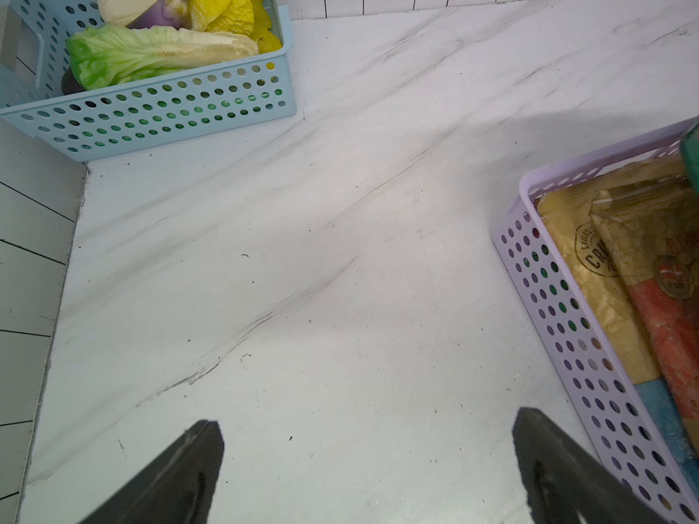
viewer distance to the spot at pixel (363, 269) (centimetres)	30
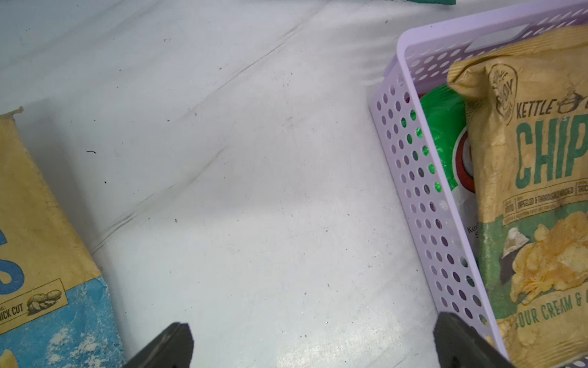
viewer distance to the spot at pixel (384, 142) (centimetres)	25
